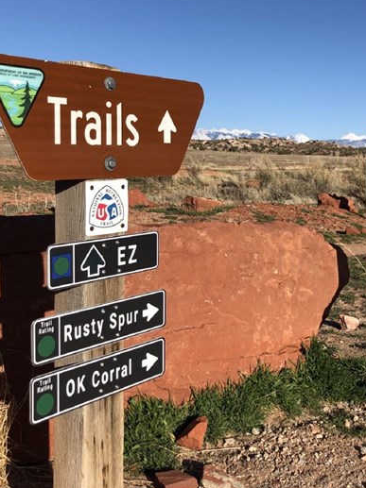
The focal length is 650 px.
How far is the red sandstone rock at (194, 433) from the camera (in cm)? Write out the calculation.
Opposite edges: (199, 416), (191, 450)
Actual size ≈ 21.3 cm
Size in the image = √((199 − 191)² + (450 − 416)²) = 35 px
Depth = focal length × actual size ÷ size in the image = 650 × 21.3 ÷ 35 = 395.6 cm
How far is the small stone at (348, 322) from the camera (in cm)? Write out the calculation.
Opposite edges: (339, 323), (360, 323)
Actual size ≈ 21.1 cm
Size in the image = 360 − 339 = 21 px
Depth = focal length × actual size ÷ size in the image = 650 × 21.1 ÷ 21 = 653.1 cm
